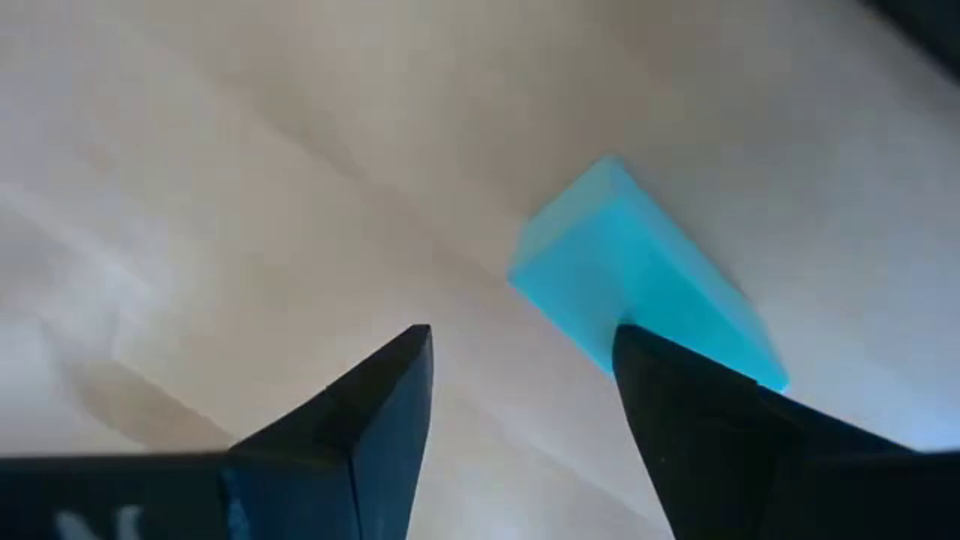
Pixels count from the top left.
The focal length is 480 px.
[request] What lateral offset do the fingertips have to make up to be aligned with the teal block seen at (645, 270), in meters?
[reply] 0.025 right
